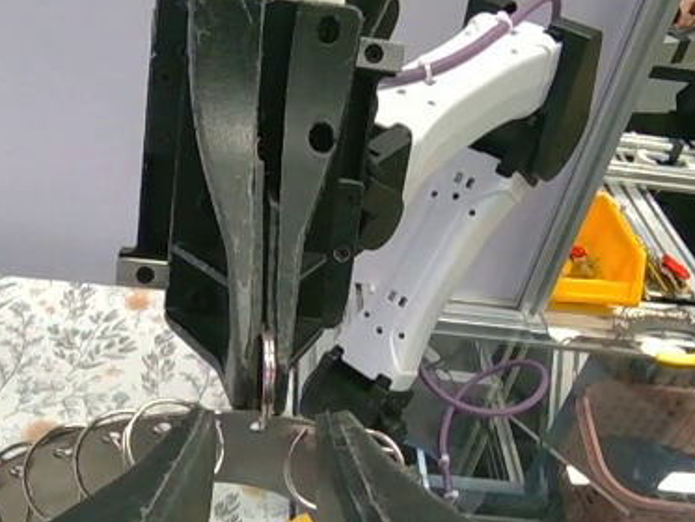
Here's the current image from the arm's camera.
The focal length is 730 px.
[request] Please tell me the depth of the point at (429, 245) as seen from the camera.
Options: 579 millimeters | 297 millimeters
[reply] 579 millimeters
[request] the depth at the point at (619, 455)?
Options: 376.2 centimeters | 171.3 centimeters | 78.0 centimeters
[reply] 78.0 centimeters
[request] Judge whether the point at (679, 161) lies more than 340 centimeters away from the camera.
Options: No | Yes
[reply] No
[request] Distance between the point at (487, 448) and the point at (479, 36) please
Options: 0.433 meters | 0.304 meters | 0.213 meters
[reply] 0.433 meters
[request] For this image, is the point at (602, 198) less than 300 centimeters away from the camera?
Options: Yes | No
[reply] Yes
